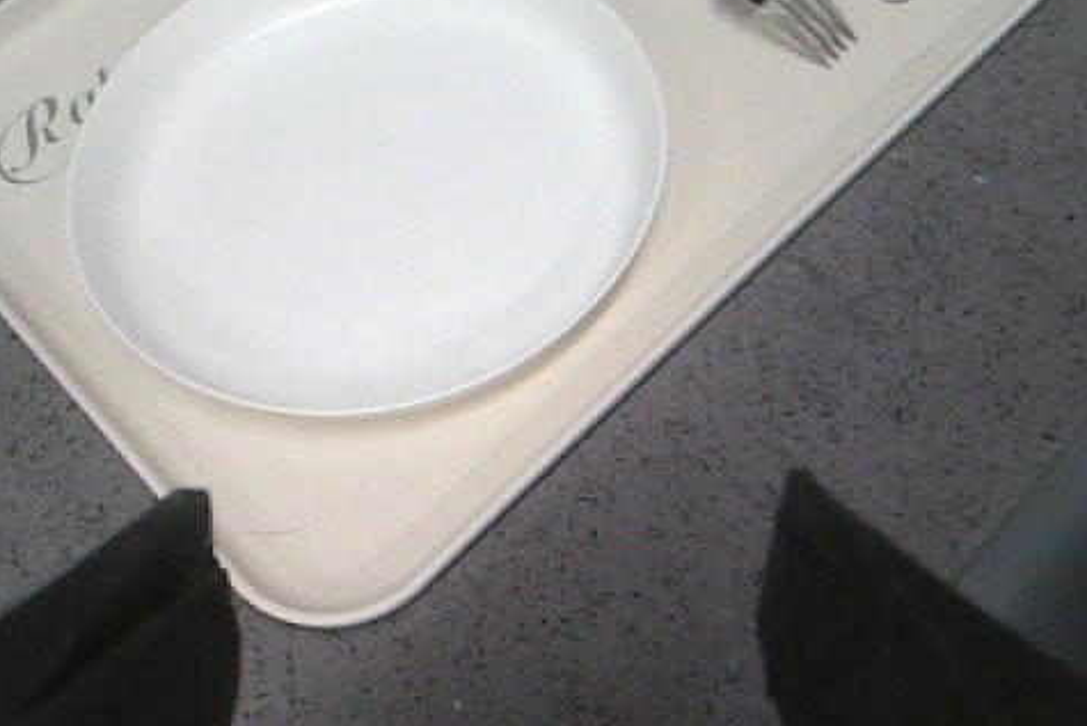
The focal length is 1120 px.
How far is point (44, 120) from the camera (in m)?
0.391
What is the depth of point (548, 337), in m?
0.318
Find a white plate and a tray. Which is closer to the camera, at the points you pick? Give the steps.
White plate: at (360, 182), depth ≈ 36.3 cm
Tray: at (339, 514), depth ≈ 30.5 cm
Comparison: 30.5 < 36.3
Closer: tray
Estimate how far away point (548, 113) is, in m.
0.370
